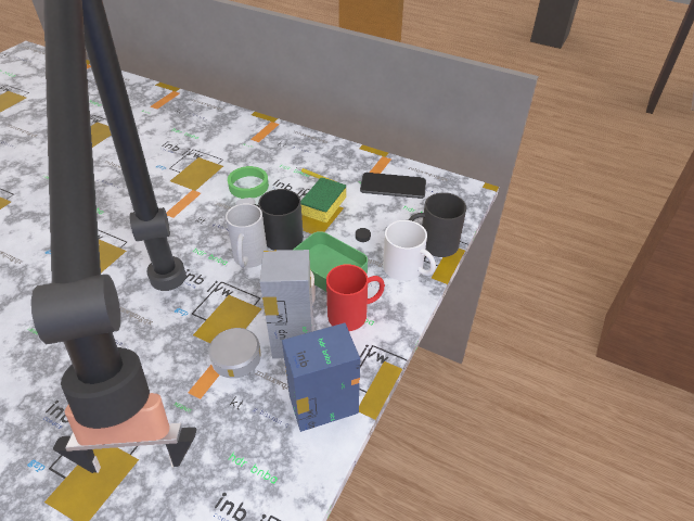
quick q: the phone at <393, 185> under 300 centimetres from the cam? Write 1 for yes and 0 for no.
1
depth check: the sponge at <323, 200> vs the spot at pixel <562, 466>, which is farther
the spot at pixel <562, 466>
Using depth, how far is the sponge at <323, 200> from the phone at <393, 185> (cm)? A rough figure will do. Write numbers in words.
nineteen centimetres
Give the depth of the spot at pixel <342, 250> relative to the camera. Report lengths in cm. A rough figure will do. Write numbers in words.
one hundred fifteen centimetres
